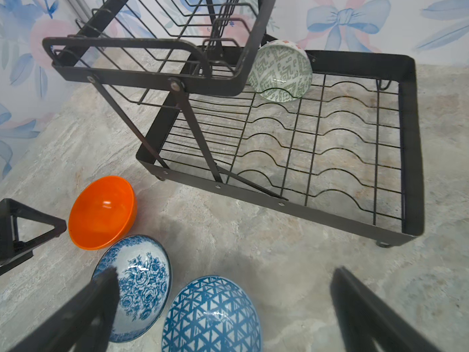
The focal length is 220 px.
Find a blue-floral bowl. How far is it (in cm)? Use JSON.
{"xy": [136, 285], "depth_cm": 33.8}
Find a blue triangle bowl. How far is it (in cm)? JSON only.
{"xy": [211, 316], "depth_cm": 29.8}
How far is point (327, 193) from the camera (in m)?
0.344
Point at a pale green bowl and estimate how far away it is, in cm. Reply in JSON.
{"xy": [280, 73], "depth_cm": 42.5}
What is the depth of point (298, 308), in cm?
29.5
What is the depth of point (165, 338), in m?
0.262
